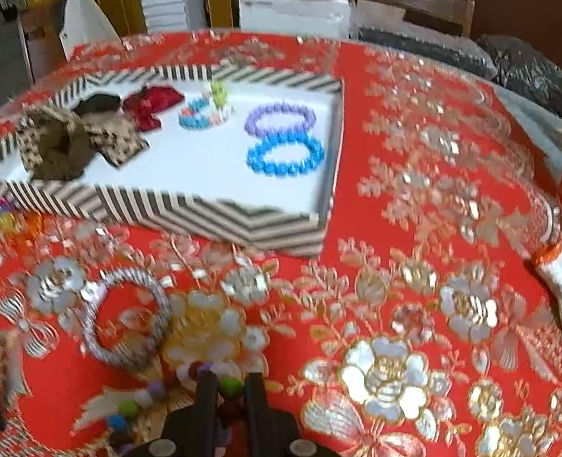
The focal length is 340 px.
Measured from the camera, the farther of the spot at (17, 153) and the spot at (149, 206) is the spot at (17, 153).
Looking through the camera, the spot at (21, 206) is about 9.0 inches away.
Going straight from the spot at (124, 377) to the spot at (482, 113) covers 21.2 inches.
